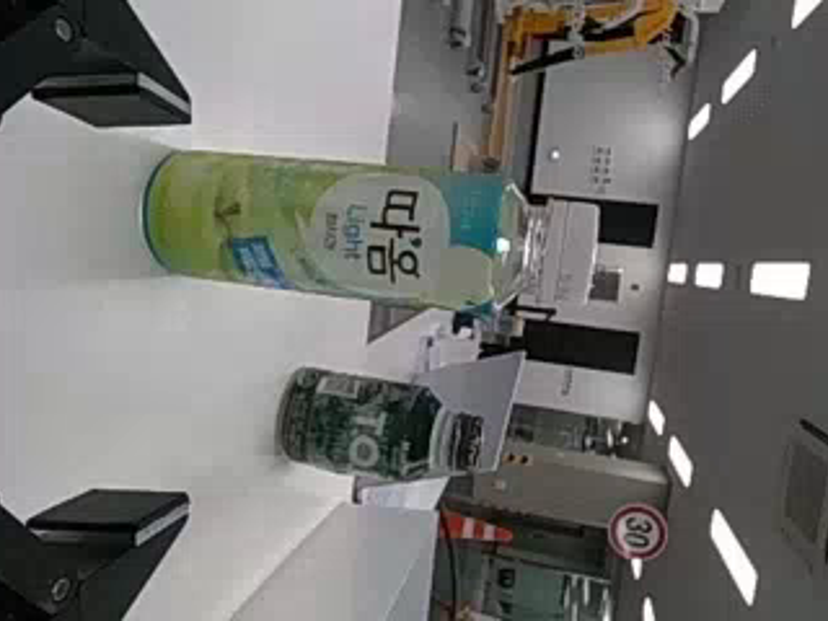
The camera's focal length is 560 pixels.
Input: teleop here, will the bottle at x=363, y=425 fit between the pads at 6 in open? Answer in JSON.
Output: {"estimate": true}
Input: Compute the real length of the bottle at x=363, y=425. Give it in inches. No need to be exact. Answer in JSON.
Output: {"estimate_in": 5}
